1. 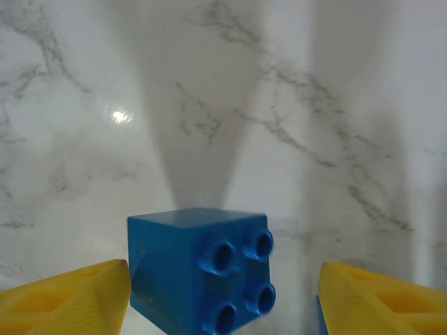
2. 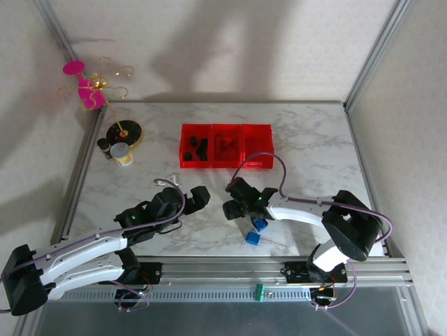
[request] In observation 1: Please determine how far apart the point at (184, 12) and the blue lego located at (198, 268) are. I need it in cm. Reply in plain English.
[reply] The actual distance between the point at (184, 12) and the blue lego located at (198, 268) is close to 10.7 cm.
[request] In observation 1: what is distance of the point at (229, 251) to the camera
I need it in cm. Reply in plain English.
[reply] The point at (229, 251) has a depth from the camera of 7.4 cm.
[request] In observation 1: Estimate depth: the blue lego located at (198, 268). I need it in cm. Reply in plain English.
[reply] Relative to the camera, the blue lego located at (198, 268) sits at a depth of 7.1 cm.
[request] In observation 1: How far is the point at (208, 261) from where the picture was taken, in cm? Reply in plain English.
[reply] The image puts the point at (208, 261) at a depth of 7.0 cm.
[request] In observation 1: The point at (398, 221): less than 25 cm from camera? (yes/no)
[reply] Yes
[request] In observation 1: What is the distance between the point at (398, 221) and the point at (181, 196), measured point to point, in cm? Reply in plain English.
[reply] The point at (398, 221) and the point at (181, 196) are 8.8 cm apart.
